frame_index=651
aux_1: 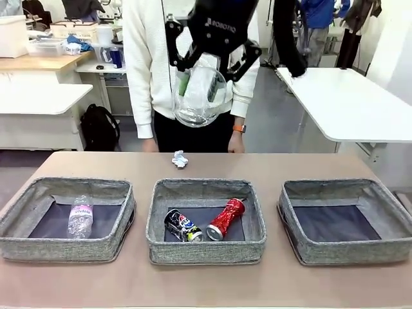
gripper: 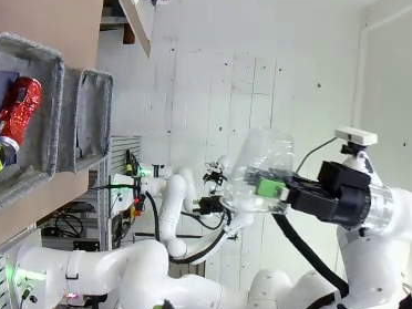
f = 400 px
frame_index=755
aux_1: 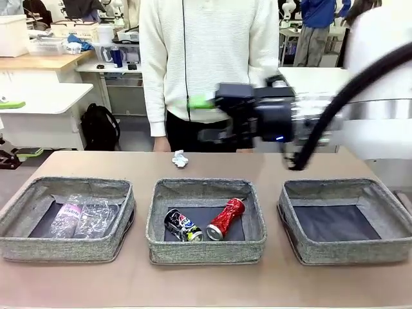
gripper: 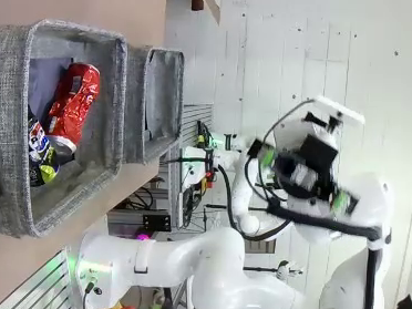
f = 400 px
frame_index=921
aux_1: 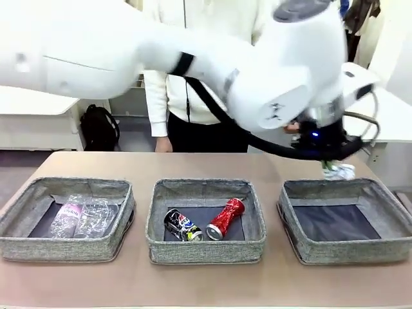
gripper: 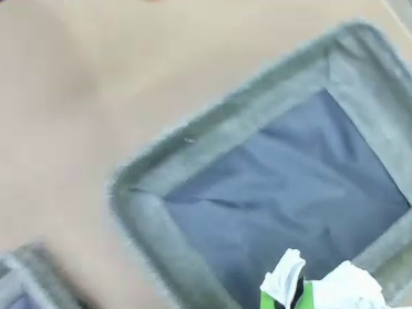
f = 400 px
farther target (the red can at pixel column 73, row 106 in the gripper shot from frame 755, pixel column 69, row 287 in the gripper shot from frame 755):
pixel column 69, row 287 in the gripper shot from frame 755
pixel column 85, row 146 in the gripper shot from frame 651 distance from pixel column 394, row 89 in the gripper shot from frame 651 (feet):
9.1
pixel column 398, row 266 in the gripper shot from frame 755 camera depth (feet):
12.2
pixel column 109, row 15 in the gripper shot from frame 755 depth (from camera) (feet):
2.3
